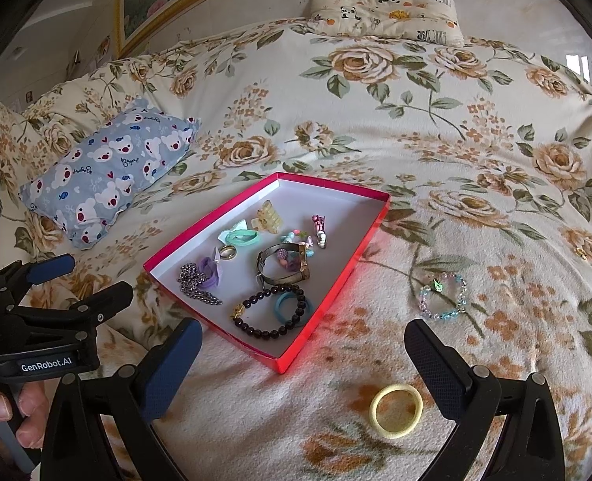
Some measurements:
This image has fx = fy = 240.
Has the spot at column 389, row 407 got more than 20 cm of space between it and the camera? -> nope
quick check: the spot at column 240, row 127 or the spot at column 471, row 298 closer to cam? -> spot at column 471, row 298
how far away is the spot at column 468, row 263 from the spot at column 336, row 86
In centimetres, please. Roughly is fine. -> 51
